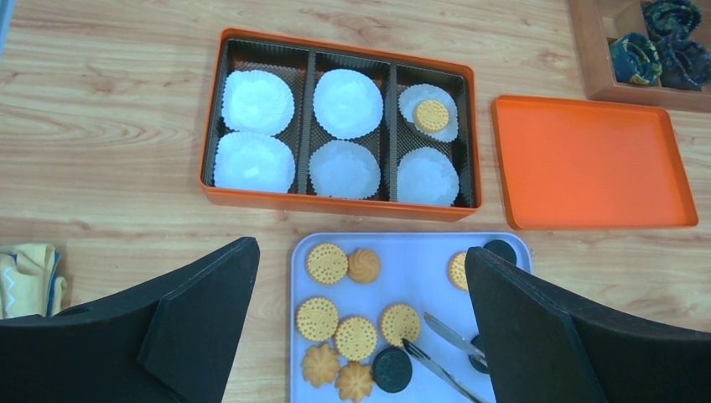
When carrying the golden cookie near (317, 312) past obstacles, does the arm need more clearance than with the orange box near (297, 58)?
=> no
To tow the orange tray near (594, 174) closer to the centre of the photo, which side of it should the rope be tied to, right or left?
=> left
